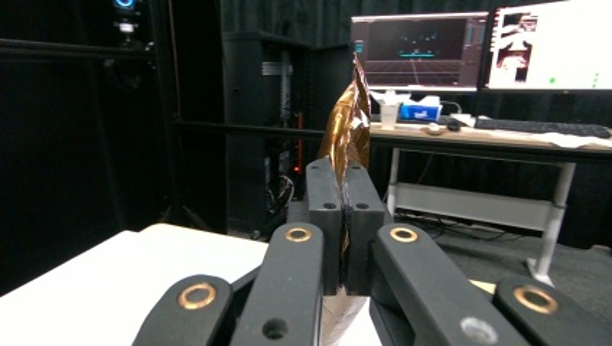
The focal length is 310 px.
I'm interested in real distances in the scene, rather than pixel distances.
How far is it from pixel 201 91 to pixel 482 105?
152.2cm

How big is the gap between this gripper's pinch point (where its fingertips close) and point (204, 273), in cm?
46.7

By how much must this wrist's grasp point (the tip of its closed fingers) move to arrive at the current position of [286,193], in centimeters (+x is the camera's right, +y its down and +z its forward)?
(-13.4, 13.4, 197.0)

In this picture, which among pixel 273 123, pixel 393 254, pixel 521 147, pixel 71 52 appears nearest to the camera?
pixel 393 254

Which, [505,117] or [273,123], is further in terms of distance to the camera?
[273,123]

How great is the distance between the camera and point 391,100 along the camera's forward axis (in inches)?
48.37

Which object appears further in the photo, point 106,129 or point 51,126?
point 106,129

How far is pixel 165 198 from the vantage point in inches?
63.83

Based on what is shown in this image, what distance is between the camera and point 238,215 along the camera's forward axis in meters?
1.716

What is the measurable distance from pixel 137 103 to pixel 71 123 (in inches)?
11.83

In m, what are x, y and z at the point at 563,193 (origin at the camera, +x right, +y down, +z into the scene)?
(1.148, 0.094, 1.383)

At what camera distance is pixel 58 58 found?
1067mm

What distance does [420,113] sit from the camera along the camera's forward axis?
54.62 inches

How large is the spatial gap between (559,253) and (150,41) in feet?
7.803

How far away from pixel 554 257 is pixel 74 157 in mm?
2378

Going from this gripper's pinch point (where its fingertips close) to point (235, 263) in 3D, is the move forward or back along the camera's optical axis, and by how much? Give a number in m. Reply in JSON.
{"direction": "forward", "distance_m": 0.430}

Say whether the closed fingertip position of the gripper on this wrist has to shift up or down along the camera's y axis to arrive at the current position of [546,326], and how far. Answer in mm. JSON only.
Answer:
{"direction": "down", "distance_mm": 18}

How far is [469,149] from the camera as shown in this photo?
3.360ft

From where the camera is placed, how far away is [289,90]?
6.961 ft

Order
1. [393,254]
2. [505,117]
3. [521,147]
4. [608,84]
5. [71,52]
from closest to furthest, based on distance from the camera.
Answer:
[393,254]
[521,147]
[71,52]
[608,84]
[505,117]

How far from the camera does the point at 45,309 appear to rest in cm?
43.8

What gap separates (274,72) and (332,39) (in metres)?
0.423

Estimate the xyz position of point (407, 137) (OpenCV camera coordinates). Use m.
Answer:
(0.357, -0.122, 1.094)

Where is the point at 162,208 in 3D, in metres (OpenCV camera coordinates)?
(-0.744, 0.186, 1.628)

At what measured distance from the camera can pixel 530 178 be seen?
173.7cm

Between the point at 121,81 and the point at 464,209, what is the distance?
1.766m

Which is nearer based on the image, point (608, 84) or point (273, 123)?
point (608, 84)
